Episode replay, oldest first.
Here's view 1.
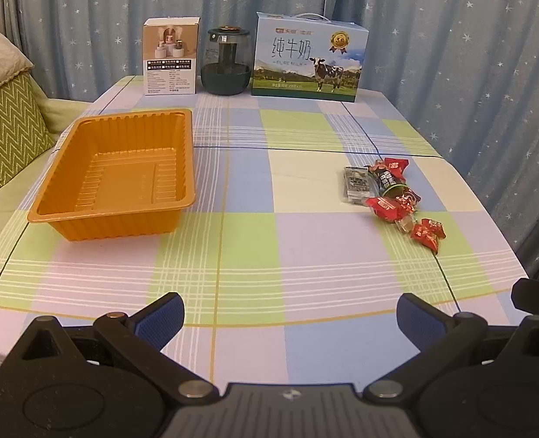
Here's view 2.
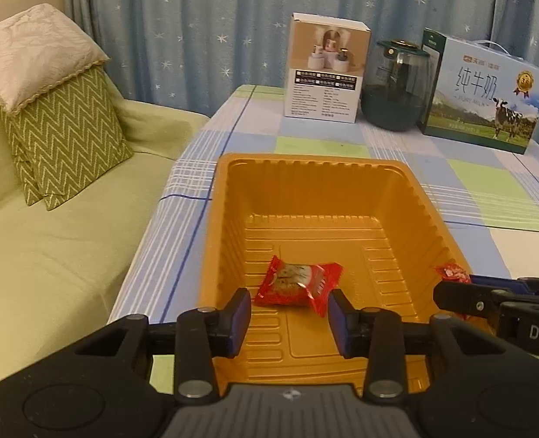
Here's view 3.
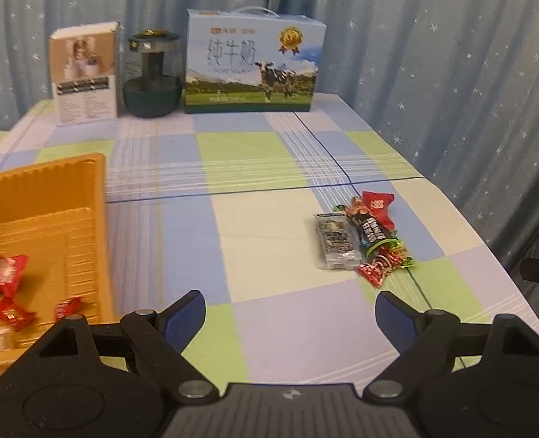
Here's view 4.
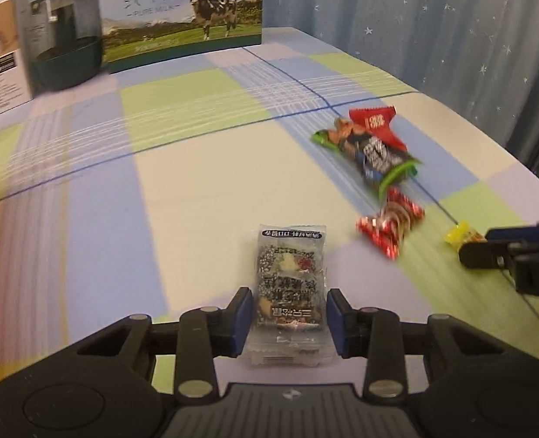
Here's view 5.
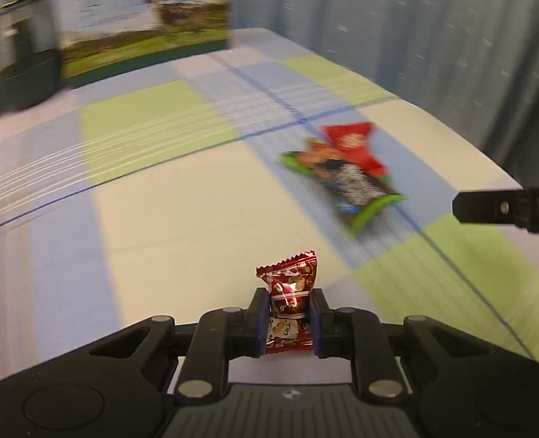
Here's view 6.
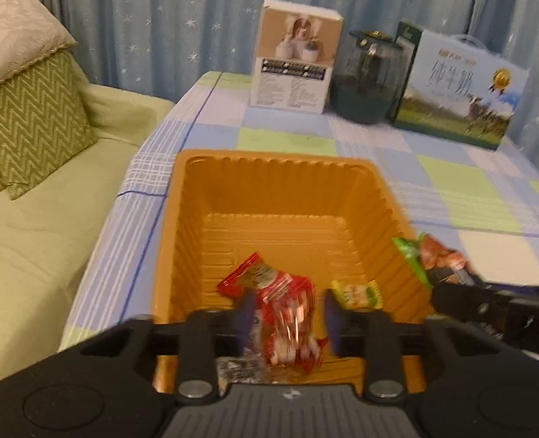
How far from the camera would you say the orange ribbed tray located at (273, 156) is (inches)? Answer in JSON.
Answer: {"value_in": 13.0}
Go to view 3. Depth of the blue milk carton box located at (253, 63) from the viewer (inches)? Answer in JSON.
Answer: {"value_in": 23.3}
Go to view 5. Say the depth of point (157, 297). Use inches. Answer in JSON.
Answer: {"value_in": 7.5}
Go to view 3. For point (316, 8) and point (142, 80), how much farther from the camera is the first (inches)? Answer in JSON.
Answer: {"value_in": 5.1}
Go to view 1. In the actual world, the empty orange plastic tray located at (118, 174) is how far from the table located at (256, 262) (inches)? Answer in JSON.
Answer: {"value_in": 11.0}
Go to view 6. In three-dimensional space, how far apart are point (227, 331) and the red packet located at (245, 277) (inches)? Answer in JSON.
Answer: {"value_in": 6.8}
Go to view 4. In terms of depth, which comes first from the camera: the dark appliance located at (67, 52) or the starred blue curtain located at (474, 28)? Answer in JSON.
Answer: {"value": "dark appliance"}
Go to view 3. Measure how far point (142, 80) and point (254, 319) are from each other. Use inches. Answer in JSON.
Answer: {"value_in": 19.3}
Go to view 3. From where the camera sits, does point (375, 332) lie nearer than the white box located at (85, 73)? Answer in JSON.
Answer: {"value": true}
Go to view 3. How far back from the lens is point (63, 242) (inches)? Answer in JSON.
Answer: {"value_in": 13.4}
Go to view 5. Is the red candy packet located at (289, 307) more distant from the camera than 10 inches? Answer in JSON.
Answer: {"value": false}
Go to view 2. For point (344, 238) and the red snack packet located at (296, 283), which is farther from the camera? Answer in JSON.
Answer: {"value": "point (344, 238)"}
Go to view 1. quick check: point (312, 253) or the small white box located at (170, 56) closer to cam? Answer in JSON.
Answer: {"value": "point (312, 253)"}
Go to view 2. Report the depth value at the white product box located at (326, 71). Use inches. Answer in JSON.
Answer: {"value_in": 20.6}
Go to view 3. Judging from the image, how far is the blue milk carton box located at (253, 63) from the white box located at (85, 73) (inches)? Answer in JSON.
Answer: {"value_in": 13.1}
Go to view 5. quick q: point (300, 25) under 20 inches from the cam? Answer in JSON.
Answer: {"value": false}
